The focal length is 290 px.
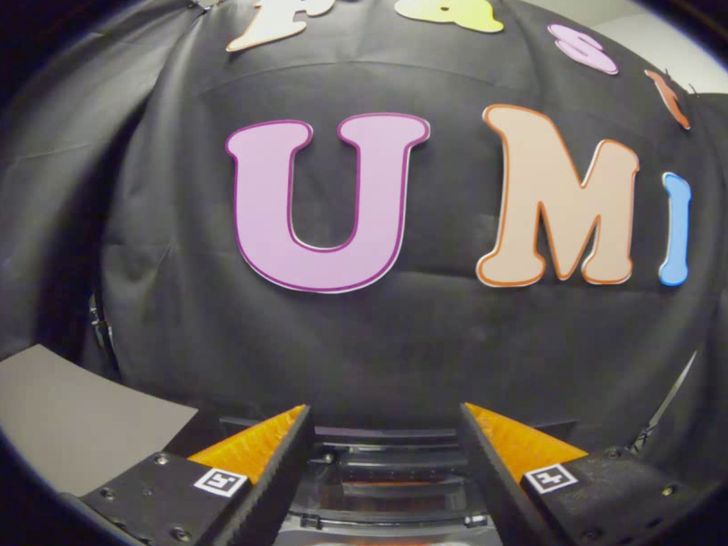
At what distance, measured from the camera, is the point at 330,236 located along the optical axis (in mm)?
408

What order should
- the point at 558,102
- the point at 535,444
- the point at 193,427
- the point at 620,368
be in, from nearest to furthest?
the point at 535,444
the point at 193,427
the point at 558,102
the point at 620,368

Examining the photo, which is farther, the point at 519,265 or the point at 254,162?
the point at 254,162

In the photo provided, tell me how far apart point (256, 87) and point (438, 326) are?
0.538 meters

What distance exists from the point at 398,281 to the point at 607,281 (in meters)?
0.354

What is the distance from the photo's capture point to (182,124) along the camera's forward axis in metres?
0.405

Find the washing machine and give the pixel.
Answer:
[386,493]

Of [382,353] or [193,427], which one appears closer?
[193,427]

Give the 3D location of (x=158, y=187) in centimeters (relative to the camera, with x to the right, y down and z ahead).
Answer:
(-38.2, -18.5, 42.5)

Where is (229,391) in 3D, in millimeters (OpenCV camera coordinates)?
(-277, 266, 505)

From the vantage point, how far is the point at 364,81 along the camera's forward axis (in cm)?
35.1

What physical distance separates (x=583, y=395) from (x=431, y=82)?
69.3cm

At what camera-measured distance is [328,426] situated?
48.0cm

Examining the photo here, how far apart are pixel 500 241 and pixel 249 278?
1.237 feet

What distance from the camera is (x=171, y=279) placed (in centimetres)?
46.8

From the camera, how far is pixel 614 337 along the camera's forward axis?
388mm

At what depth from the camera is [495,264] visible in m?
0.354

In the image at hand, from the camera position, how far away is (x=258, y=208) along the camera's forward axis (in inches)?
16.53
